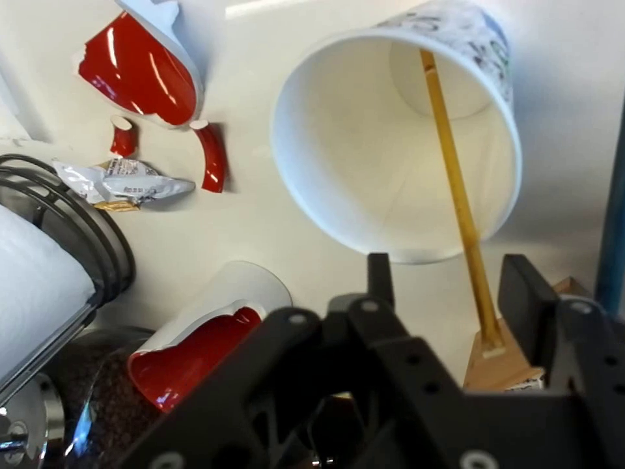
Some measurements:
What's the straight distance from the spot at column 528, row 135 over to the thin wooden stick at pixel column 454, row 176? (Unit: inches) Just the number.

4.0

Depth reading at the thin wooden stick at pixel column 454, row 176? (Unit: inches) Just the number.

6.9

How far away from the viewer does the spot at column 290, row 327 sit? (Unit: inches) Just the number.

4.5

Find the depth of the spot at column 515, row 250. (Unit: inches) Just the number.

11.6

